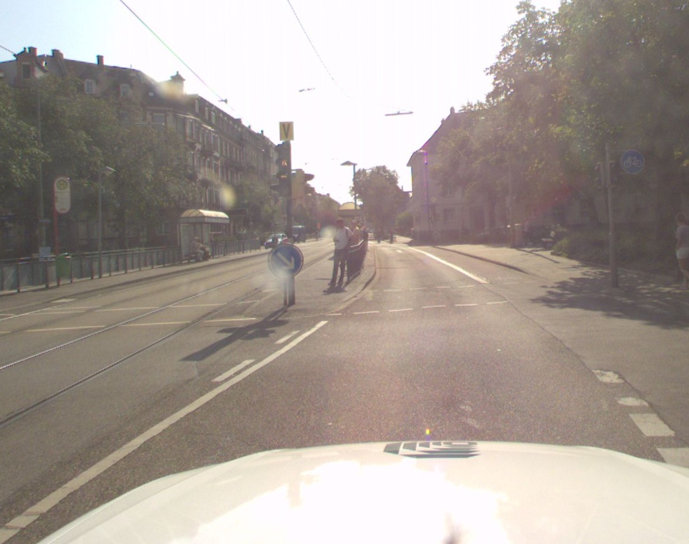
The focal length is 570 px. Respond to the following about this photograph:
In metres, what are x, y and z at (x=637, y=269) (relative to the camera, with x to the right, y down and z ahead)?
(8.57, -0.06, 15.69)

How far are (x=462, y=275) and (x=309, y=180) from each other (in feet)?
25.8

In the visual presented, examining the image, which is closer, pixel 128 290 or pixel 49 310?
pixel 49 310

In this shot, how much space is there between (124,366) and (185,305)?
6.28 m

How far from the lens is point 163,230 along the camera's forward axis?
213 feet

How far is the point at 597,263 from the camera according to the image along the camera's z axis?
18345mm

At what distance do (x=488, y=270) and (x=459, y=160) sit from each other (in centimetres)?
4022

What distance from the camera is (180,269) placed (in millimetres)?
26624

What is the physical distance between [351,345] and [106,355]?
321cm

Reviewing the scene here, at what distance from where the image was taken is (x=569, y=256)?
2136 cm

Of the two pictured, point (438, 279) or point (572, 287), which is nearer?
point (572, 287)

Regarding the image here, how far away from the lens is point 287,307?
11320 millimetres

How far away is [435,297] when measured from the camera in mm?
12546

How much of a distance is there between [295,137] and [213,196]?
6630 centimetres

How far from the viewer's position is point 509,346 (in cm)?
707

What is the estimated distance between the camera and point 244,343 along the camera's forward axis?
27.0ft

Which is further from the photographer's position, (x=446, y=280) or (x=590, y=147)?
(x=590, y=147)

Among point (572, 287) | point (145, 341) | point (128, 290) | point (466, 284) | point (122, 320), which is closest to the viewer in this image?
point (145, 341)

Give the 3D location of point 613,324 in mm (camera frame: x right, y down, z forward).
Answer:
(3964, 767, 8009)

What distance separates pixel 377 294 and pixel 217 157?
6925 centimetres

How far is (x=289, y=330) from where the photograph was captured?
9.34 metres

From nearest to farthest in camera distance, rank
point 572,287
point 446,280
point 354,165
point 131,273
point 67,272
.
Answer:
1. point 572,287
2. point 446,280
3. point 67,272
4. point 354,165
5. point 131,273

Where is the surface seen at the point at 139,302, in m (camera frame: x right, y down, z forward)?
(-4.75, 0.66, 14.59)
